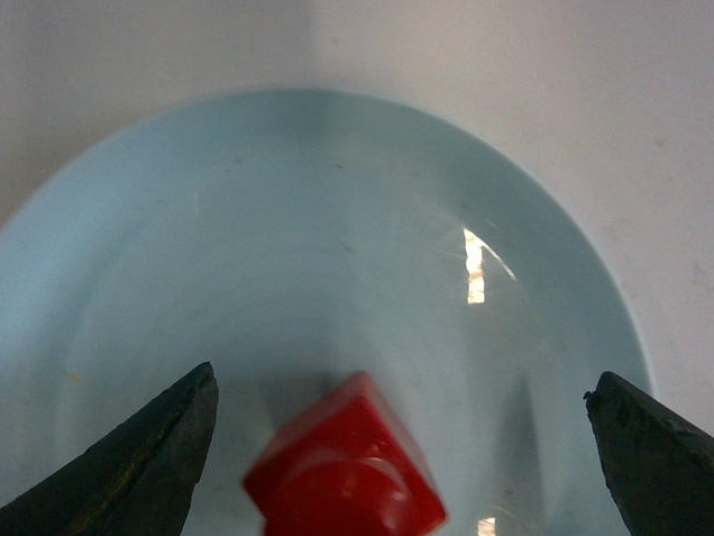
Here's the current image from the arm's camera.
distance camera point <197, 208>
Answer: 136 mm.
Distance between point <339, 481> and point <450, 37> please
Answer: 136 mm.
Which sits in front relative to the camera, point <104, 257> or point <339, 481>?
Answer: Point <339, 481>.
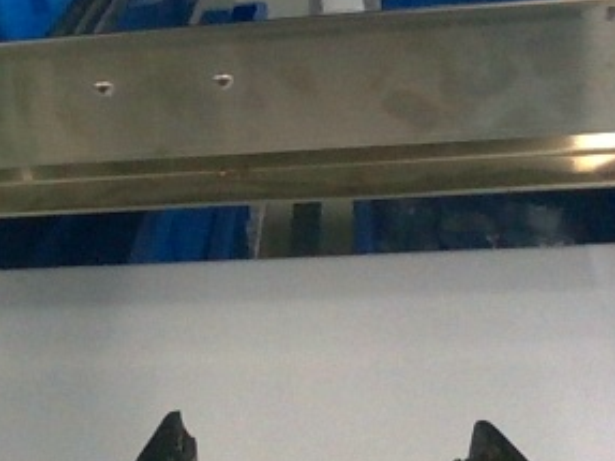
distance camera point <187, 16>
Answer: 395 mm.
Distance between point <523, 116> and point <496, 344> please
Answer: 130 mm.
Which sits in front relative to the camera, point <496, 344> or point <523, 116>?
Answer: Point <523, 116>.
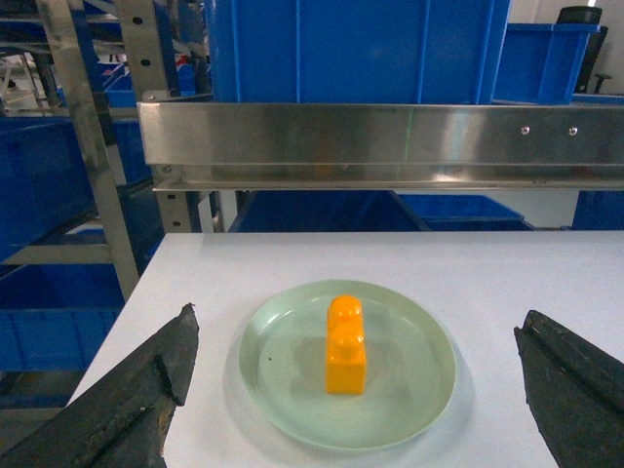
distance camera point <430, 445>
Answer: 273 mm.
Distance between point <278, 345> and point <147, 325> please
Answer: 134 mm.
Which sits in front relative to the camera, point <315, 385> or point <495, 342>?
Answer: Point <315, 385>.
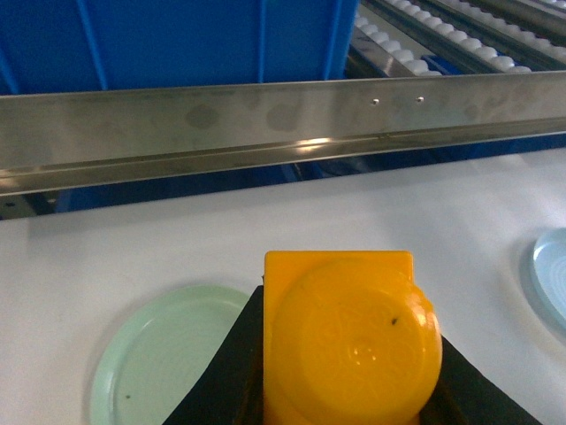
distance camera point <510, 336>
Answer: 406 mm.
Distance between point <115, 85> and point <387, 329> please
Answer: 306 mm.
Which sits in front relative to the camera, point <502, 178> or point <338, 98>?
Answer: Point <338, 98>.
